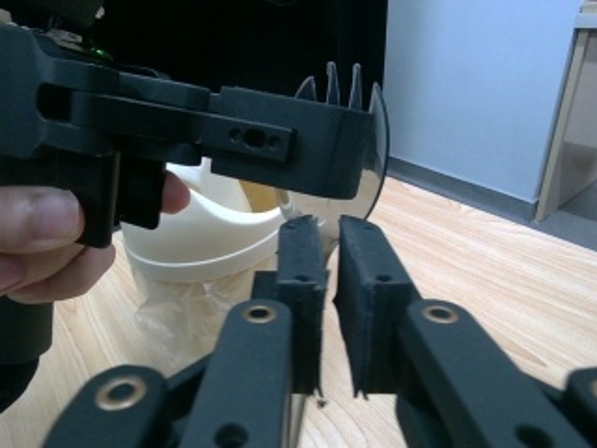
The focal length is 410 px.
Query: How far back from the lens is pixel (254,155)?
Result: 10.8 centimeters
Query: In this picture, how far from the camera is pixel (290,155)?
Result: 10.5 centimeters
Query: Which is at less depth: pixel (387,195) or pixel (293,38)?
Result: pixel (387,195)
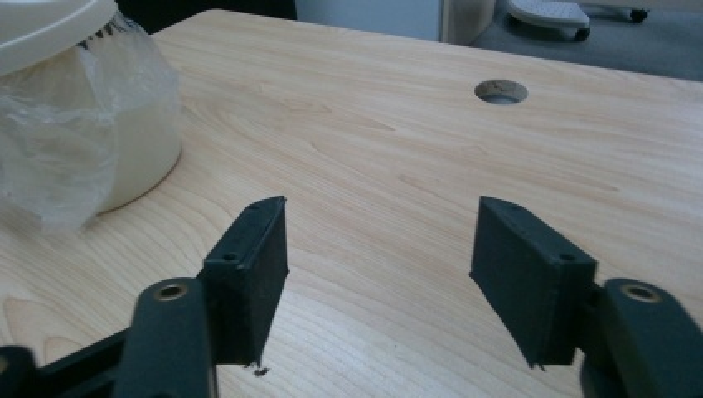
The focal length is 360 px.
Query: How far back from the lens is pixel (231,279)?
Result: 7.0 centimeters
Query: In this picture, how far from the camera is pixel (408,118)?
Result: 33.8 centimeters
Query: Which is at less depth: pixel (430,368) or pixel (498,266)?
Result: pixel (498,266)
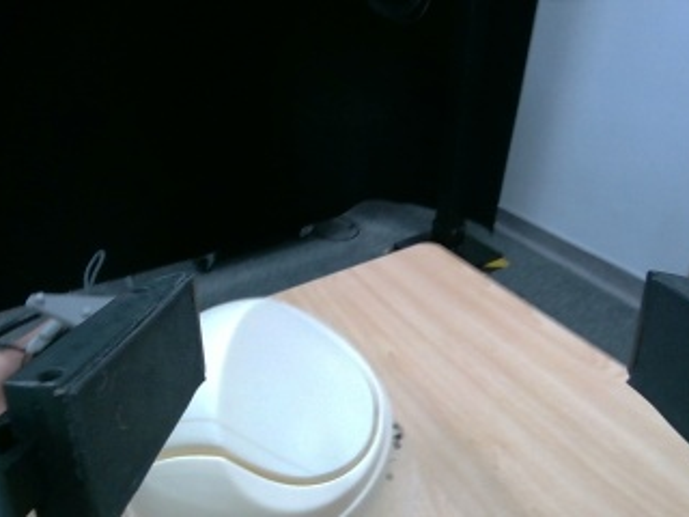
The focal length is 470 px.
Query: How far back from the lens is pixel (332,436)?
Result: 21.7 centimeters
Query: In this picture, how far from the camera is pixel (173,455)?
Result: 18.6 centimeters
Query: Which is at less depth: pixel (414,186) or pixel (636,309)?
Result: pixel (636,309)
